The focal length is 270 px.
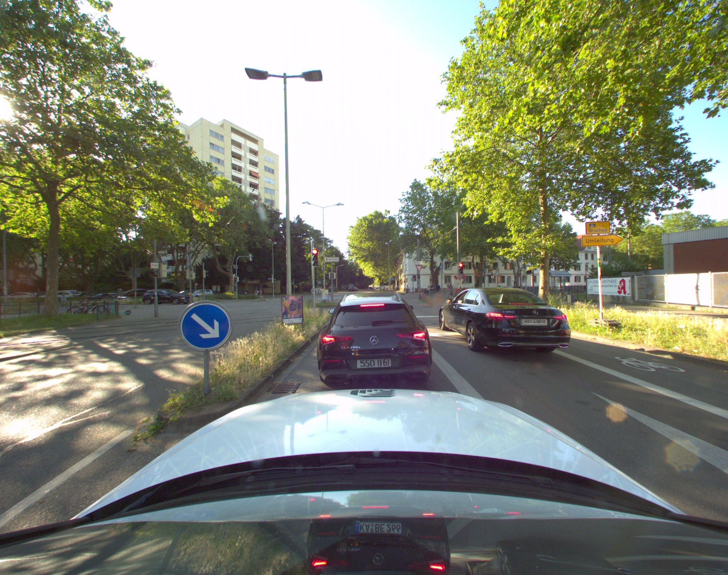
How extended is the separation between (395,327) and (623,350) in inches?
239

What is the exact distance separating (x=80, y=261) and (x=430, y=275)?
58108mm

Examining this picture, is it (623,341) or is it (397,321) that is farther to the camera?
(623,341)

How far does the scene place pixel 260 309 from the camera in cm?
2034

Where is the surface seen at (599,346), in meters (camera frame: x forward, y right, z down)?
(6.69, 5.65, 1.47)

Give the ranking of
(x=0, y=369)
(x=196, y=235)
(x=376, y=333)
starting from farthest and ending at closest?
(x=196, y=235)
(x=0, y=369)
(x=376, y=333)

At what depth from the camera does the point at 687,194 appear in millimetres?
11959

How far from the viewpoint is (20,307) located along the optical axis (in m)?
20.2

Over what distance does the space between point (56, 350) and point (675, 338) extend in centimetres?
1626

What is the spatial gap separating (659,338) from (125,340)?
612 inches

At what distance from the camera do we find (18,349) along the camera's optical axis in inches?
310

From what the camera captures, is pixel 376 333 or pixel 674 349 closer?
pixel 376 333

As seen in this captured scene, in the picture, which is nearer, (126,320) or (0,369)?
(0,369)

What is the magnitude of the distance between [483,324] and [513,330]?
0.55m

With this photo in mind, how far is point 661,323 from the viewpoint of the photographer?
8.19 metres

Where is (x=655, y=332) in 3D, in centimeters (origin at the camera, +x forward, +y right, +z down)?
(751, 789, 126)

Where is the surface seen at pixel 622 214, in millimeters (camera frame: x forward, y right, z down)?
(15760, 14647, -4092)

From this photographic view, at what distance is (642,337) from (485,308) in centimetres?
461

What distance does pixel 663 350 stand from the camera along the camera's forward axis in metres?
5.99

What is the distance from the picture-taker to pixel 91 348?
7.75m

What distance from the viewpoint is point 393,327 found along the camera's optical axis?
3726 millimetres

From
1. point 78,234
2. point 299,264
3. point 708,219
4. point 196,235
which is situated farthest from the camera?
point 708,219

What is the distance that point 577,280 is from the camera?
69395mm
